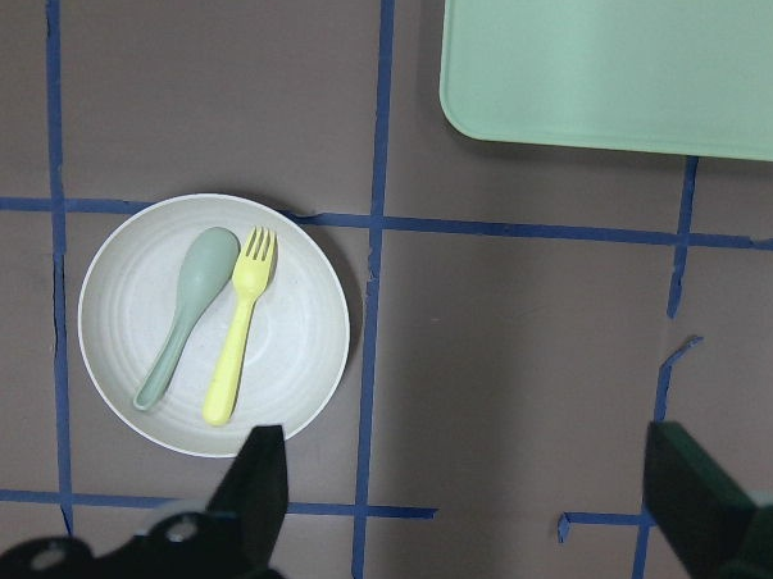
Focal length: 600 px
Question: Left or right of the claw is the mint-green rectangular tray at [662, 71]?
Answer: Right.

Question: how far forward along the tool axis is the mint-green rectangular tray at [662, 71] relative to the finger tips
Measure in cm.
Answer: 32.2cm.

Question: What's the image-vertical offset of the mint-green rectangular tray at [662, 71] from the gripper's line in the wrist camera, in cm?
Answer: 14.1cm up.

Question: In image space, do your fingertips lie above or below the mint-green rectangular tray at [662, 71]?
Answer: Below.

